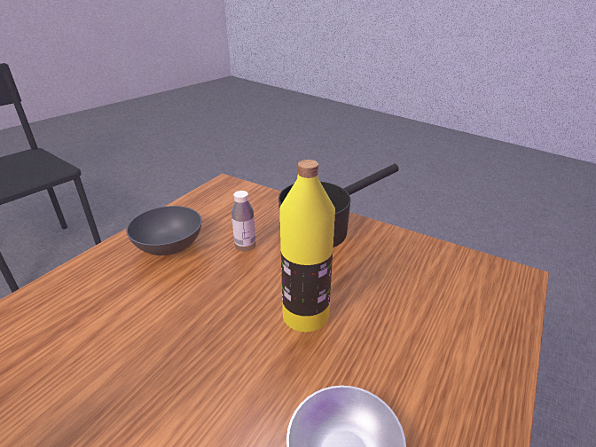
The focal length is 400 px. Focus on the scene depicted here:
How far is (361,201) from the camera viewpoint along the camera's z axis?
251.5 centimetres

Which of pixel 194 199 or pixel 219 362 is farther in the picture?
pixel 194 199

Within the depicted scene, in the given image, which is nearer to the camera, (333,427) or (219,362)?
(333,427)

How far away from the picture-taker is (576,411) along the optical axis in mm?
1327

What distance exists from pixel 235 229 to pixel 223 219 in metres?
0.152

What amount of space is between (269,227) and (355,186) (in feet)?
0.777

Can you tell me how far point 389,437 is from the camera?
54.3cm

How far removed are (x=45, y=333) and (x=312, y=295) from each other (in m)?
0.477

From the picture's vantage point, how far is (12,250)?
82.74 inches

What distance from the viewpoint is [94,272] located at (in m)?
0.871

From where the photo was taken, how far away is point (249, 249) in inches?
36.63

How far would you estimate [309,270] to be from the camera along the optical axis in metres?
0.650

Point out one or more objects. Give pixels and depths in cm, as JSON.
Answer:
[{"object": "bowl", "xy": [164, 230], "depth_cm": 98.3}, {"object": "bottle", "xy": [306, 250], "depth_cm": 62.8}]

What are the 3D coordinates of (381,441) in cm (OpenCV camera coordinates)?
(11.5, 30.0, 54.8)

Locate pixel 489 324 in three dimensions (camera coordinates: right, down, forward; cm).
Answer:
(35.9, 18.9, 73.9)

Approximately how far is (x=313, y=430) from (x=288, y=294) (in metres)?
0.217

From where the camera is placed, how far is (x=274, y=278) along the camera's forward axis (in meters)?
0.850
